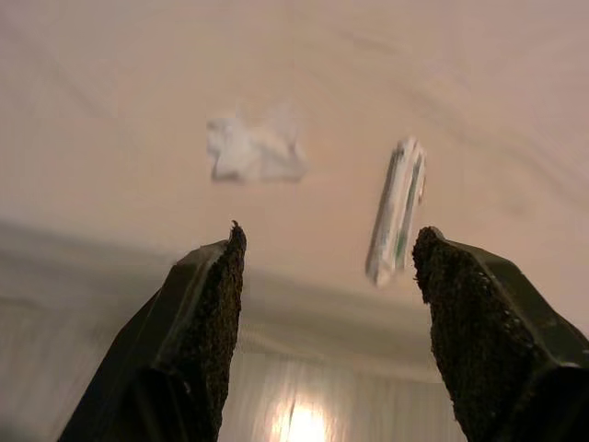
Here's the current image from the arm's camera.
closer one? the tissue at <253, 152> / the spot at <465, 116>
Answer in a sentence.
Answer:
Of the two, the tissue at <253, 152> and the spot at <465, 116>, the one nearest the camera is the tissue at <253, 152>.
From where the camera stands, is the spot at <437, 345> or the tube at <397, 209> closer? Answer in a sentence.
Answer:
When the spot at <437, 345> and the tube at <397, 209> are compared by distance to the camera, the closer is the spot at <437, 345>.
How far does the camera sit from the spot at <172, 211>? Tell me briefly.
Answer:
The spot at <172, 211> is at a depth of 0.291 meters.
Which is closer to where the photo was taken from, the spot at <213, 384> or the spot at <362, 57>? Answer in a sentence.
Answer:
Weighing the spot at <213, 384> against the spot at <362, 57> for camera distance, the nearer is the spot at <213, 384>.
